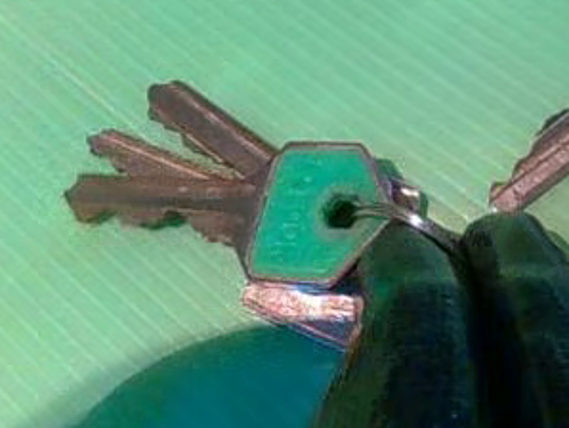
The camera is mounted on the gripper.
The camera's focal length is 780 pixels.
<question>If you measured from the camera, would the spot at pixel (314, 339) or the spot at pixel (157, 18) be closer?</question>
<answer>the spot at pixel (314, 339)</answer>
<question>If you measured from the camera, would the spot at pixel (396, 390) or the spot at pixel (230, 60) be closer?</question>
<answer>the spot at pixel (396, 390)</answer>
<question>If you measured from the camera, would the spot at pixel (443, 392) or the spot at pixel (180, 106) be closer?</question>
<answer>the spot at pixel (443, 392)</answer>
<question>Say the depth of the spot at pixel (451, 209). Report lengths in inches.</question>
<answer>4.4 in</answer>
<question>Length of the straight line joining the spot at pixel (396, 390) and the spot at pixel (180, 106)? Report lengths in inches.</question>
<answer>2.9 in</answer>
